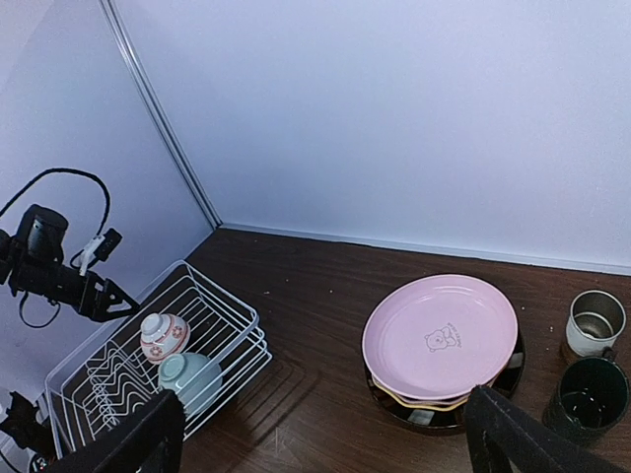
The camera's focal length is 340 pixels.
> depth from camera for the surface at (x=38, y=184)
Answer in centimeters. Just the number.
58.7
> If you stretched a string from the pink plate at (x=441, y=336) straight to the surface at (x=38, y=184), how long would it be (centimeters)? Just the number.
87.6
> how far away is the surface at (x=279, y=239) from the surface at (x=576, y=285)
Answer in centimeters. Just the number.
64.9
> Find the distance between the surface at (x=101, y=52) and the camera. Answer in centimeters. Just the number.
66.0
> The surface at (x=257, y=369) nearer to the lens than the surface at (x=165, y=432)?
No.
